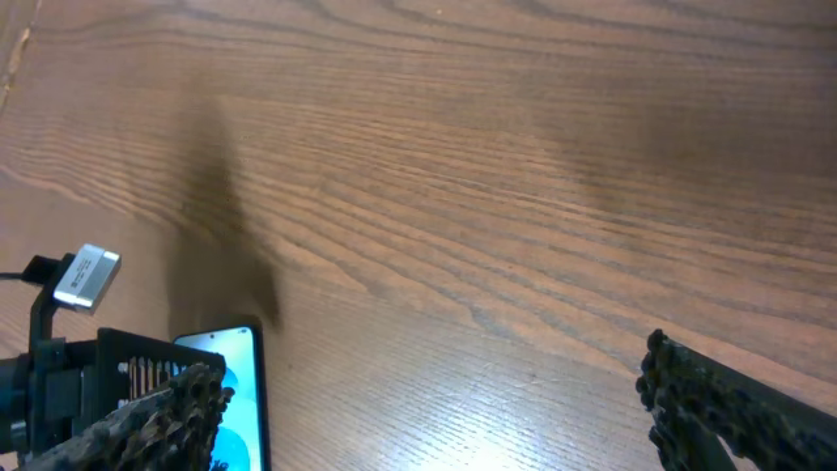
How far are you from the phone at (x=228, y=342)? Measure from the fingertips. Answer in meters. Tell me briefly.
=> 0.302 m away.
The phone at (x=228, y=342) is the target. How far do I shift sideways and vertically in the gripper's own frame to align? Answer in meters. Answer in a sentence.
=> The gripper should go 0.155 m left and 0.155 m down.
